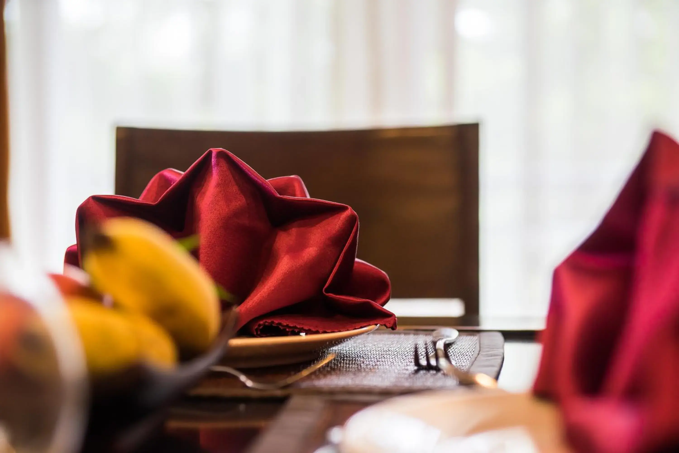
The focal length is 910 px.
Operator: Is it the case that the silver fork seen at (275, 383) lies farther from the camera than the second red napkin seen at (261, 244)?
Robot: no
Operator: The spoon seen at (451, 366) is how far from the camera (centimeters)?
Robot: I'd say 66.6 centimeters.
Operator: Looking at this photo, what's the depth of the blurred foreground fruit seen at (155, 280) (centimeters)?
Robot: The blurred foreground fruit seen at (155, 280) sits about 50.8 centimeters away.
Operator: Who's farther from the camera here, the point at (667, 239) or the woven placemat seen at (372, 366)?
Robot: The woven placemat seen at (372, 366) is more distant.
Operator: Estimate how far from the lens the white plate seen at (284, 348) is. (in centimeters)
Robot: Approximately 65.6 centimeters.
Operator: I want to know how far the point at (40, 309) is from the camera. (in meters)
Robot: Estimated at 0.436 meters.
